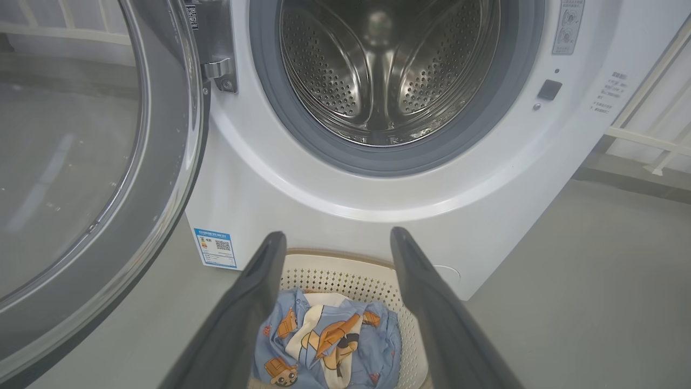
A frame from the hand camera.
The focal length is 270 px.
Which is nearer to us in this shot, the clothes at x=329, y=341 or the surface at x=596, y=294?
The clothes at x=329, y=341.
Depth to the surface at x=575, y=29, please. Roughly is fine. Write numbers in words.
Two hundred seventy-one millimetres.
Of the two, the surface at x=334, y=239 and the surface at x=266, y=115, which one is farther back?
The surface at x=334, y=239.
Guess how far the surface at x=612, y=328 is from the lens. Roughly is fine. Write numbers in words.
Five hundred eighty-five millimetres.
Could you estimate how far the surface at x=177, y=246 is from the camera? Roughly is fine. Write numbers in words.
Five hundred seventy-one millimetres.
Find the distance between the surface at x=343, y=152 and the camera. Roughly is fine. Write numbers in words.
Three hundred eighty-one millimetres.
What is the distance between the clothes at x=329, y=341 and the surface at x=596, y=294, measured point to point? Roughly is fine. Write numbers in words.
Seven hundred twenty-three millimetres.
